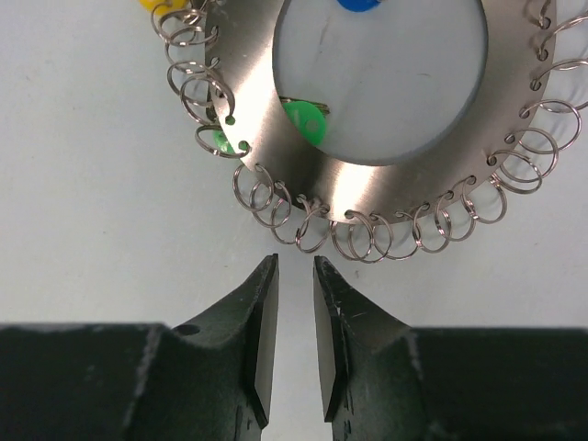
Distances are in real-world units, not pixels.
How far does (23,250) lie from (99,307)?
0.048m

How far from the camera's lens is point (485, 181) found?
168mm

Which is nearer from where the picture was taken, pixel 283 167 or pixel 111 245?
pixel 283 167

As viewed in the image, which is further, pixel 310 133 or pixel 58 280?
pixel 58 280

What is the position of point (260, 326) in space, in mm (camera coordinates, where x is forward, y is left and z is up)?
(86, 9, -25)

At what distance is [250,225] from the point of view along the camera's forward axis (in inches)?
6.95

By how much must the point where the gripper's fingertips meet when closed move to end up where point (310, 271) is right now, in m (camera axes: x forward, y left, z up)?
(0.034, -0.008, -0.008)

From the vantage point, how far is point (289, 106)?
0.503ft

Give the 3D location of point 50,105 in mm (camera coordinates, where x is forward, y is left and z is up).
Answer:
(164, 115, 54)

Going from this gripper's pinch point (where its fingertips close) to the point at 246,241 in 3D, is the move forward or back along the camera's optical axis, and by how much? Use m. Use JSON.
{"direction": "forward", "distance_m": 0.029}

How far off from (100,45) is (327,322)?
155mm

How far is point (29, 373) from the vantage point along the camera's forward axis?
3.2 centimetres

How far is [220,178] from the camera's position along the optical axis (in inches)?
6.71

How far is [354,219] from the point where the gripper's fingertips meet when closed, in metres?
0.037

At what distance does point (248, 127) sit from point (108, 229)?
0.089 m

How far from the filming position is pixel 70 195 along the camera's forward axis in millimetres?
175

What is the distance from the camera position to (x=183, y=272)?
0.606 feet

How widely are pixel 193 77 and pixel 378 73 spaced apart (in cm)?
7.9

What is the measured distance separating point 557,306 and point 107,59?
9.85 inches

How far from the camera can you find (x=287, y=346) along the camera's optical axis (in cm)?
19.8

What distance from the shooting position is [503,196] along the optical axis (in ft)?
0.544

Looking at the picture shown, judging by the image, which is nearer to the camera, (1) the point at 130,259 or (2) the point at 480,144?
(2) the point at 480,144

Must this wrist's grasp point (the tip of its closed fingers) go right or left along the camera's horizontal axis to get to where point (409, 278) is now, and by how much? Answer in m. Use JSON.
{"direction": "right", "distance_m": 0.057}

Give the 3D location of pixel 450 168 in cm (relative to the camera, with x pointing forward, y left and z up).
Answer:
(15.8, -6.7, 2.4)

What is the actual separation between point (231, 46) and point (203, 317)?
0.111 meters
